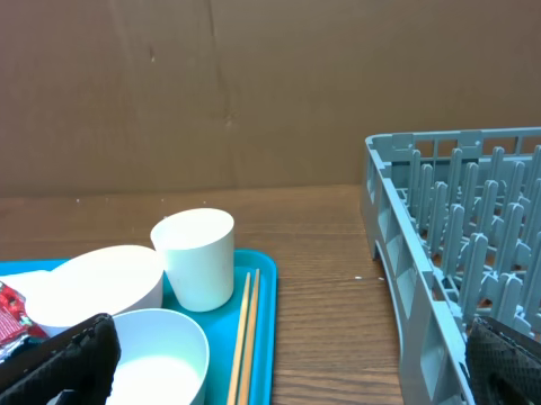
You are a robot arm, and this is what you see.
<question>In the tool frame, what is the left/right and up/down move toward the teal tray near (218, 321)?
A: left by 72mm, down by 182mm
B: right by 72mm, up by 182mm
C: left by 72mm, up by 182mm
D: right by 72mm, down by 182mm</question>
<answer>A</answer>
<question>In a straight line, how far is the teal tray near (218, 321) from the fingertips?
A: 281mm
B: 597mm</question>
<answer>A</answer>
